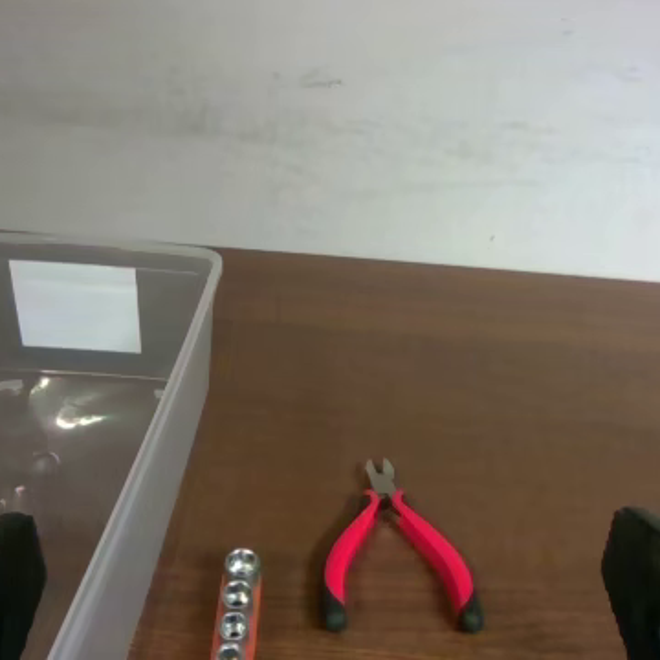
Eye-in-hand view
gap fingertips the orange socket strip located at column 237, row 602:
18.5 cm
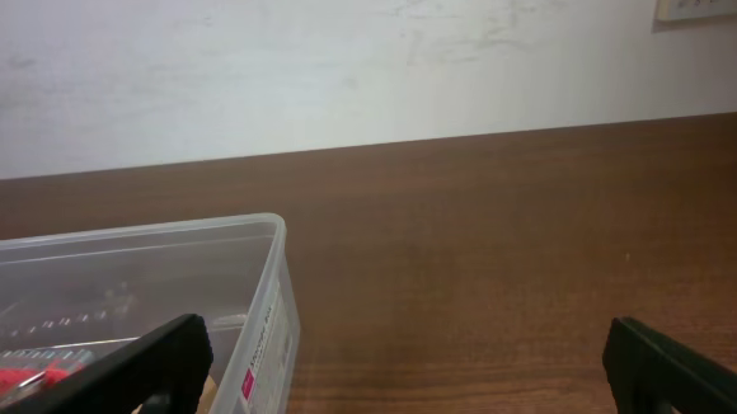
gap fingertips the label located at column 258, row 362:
14.4 cm
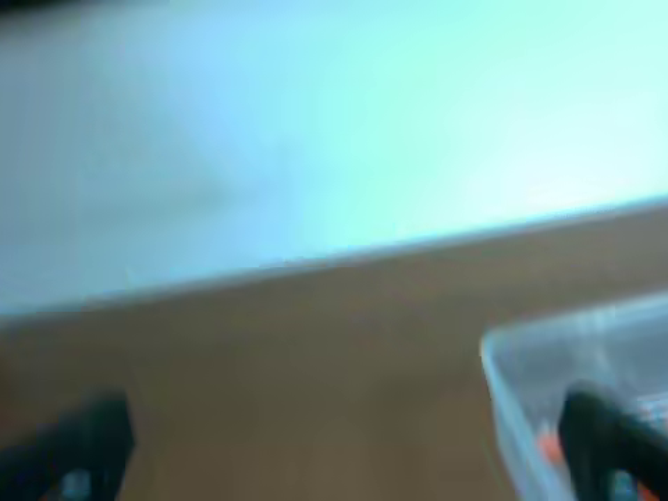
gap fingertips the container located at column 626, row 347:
32.8 cm
